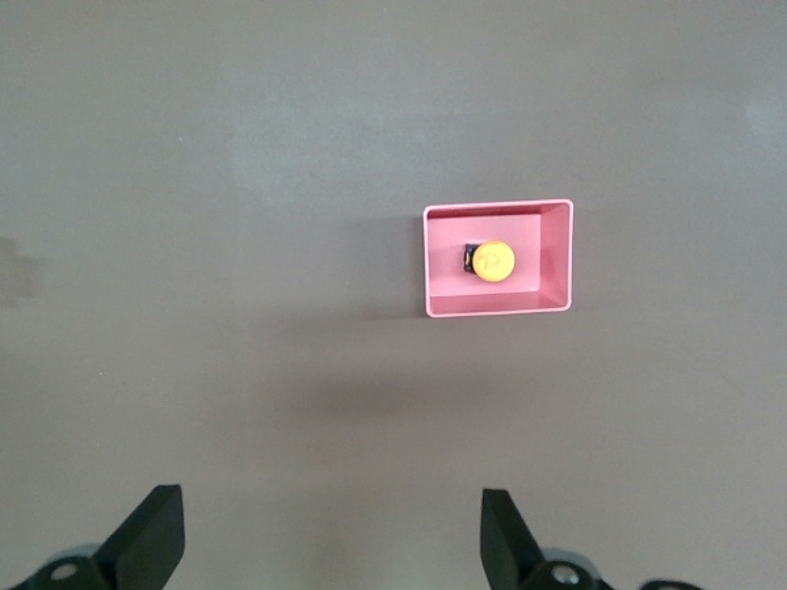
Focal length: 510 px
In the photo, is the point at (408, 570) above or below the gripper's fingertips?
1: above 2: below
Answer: 2
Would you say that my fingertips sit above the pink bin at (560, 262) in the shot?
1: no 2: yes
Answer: 1
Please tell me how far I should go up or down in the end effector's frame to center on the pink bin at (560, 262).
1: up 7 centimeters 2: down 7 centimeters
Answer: 1
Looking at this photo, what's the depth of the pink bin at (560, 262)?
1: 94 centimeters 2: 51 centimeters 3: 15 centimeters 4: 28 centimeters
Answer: 2
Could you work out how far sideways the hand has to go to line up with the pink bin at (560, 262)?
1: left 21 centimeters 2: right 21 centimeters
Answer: 2
